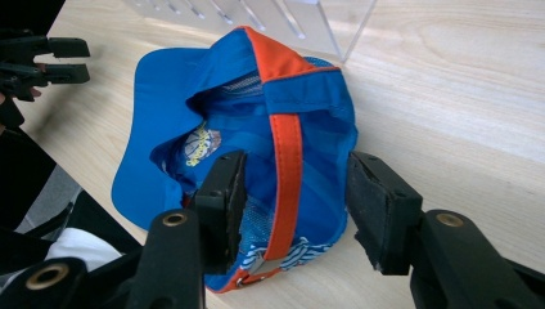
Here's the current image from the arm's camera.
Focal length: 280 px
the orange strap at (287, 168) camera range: 13.9 centimeters
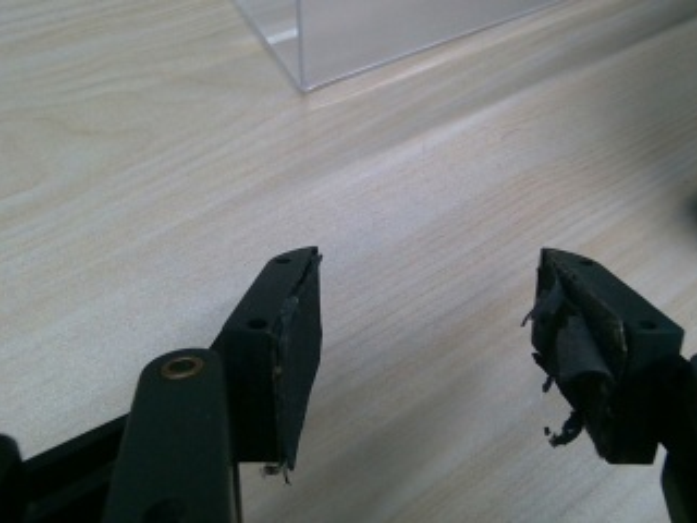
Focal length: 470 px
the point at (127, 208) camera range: 14.3 centimeters
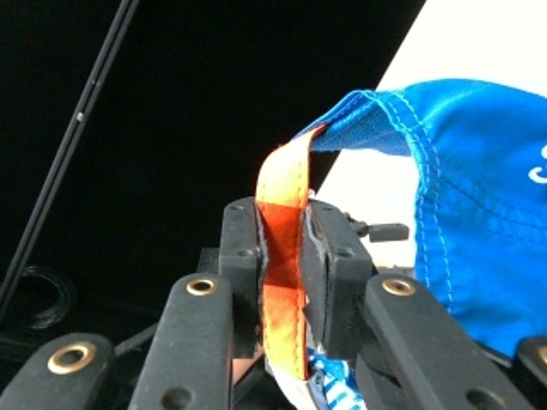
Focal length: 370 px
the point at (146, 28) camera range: 104.1 centimeters
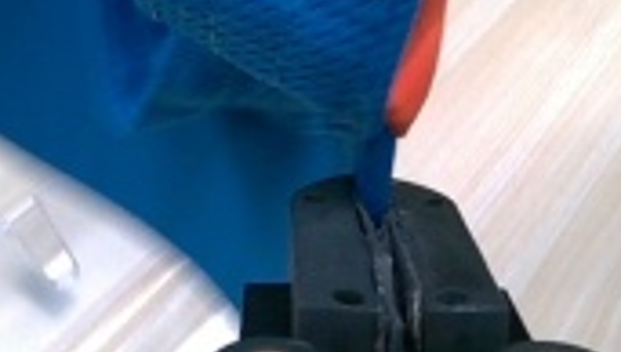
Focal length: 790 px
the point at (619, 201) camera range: 30.0 centimeters
